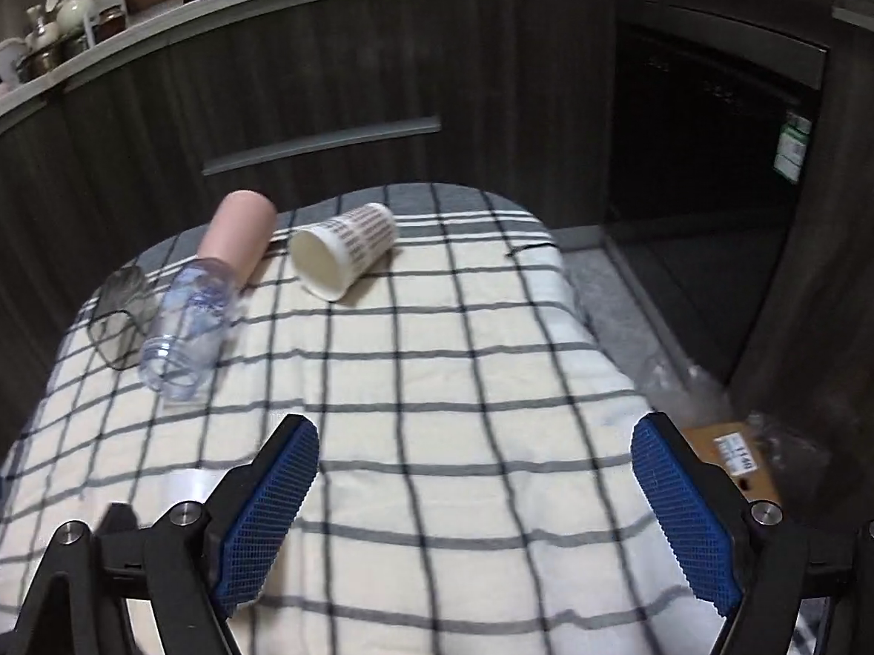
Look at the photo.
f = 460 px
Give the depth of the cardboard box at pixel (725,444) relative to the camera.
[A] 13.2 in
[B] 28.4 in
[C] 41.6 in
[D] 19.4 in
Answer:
[D]
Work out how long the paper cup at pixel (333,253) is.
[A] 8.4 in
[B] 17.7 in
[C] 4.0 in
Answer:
[C]
